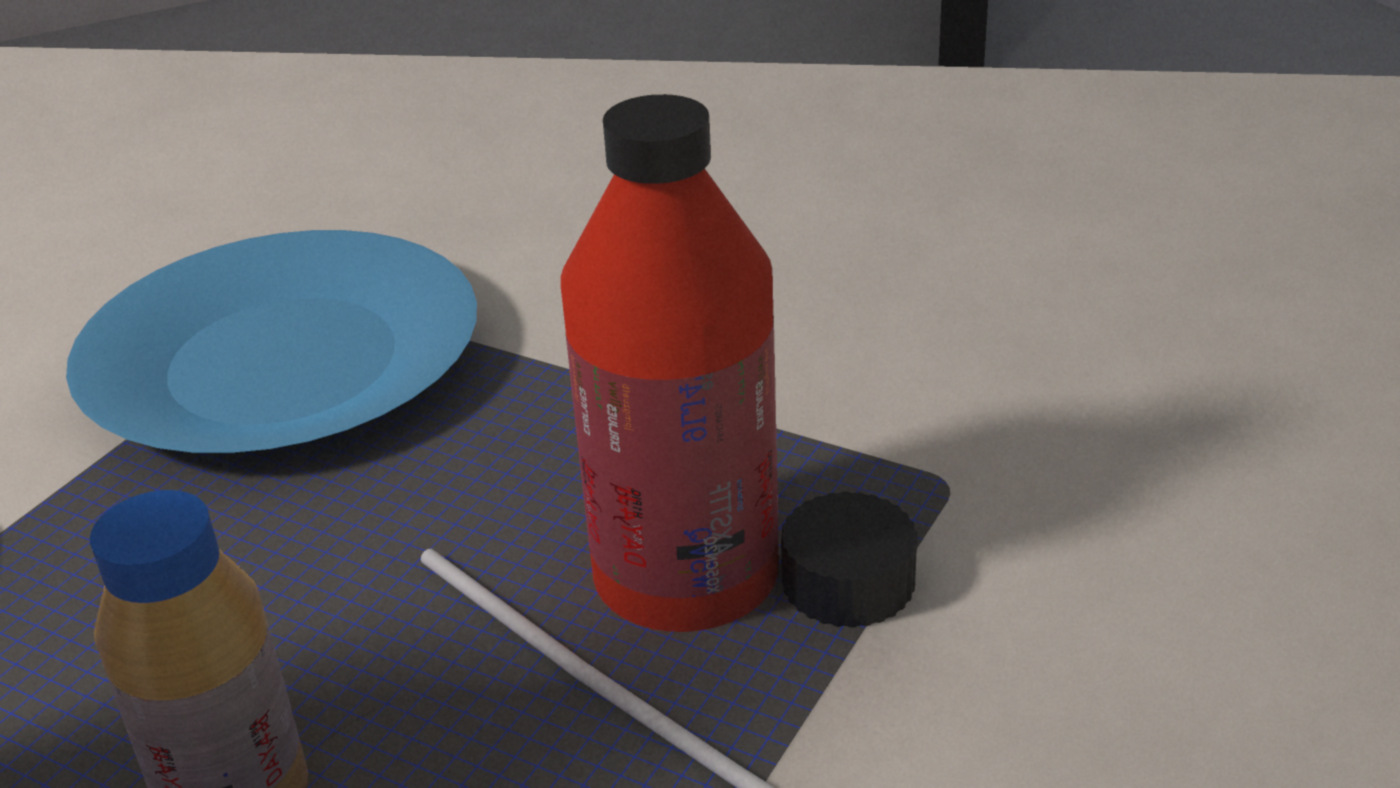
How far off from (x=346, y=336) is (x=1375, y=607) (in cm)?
40.5

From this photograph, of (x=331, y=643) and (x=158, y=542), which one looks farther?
(x=331, y=643)

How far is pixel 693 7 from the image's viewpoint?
125.01 inches

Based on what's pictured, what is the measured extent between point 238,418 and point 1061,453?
1.030 ft

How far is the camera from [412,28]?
3.152m

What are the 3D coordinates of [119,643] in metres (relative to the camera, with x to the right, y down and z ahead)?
(-0.151, 0.065, 0.415)

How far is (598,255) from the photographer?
18.00 inches

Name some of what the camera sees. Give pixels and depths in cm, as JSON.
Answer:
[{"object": "plate", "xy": [271, 341], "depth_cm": 66.4}]

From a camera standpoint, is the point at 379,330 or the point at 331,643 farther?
the point at 379,330

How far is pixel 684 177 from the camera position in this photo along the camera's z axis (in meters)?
0.444

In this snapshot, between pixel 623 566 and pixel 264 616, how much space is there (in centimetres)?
11.9

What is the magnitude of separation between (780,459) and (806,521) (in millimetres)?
64

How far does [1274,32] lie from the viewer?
295.1 centimetres

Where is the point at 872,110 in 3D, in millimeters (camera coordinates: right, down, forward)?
(89, -147, 827)

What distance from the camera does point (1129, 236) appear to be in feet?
2.334

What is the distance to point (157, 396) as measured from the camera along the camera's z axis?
63.0 centimetres

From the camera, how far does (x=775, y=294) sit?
0.685m

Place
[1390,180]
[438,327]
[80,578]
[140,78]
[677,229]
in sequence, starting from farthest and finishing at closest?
1. [140,78]
2. [1390,180]
3. [438,327]
4. [80,578]
5. [677,229]
